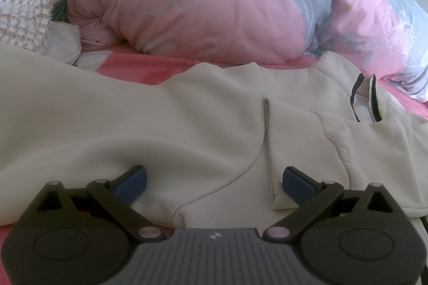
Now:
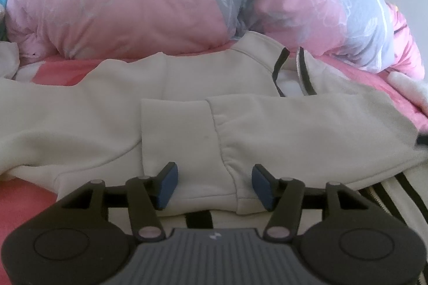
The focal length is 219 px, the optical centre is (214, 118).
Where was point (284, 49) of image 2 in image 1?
[361, 74]
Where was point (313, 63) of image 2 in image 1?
[380, 91]
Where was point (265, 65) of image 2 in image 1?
[344, 88]
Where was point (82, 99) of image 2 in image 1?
[178, 104]
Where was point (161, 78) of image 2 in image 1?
[261, 92]
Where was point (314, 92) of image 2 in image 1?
[380, 119]
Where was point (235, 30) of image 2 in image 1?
[308, 45]
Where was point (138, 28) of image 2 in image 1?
[229, 32]
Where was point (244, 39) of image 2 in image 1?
[325, 59]
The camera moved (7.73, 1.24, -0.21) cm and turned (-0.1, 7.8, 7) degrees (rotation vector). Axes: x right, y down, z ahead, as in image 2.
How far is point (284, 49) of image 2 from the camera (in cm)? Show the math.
Same point in image 1: (361, 74)
Lens distortion: too large to triangulate
Depth: about 33.2 cm
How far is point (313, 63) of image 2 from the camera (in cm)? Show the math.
Same point in image 1: (380, 91)
Lens distortion: too large to triangulate
Depth: about 36.6 cm
